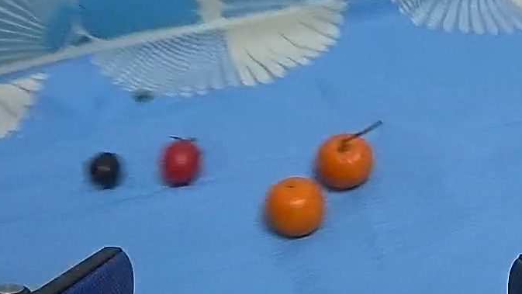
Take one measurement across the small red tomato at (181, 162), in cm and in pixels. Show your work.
Actual size ≈ 3.4 cm
Endpoints: (181, 138), (181, 185)
Size in pixels = 185 − 138 = 47 px
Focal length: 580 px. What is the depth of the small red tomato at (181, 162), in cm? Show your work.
Depth = focal length × actual size / size in pixels = 580 × 3.4 / 47 = 42.0 cm
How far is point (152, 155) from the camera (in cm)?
43.8
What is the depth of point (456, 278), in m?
0.316
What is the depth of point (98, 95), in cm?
50.8
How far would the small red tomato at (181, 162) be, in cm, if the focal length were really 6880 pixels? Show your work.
Depth = focal length × actual size / size in pixels = 6880 × 3.4 / 47 = 497.7 cm
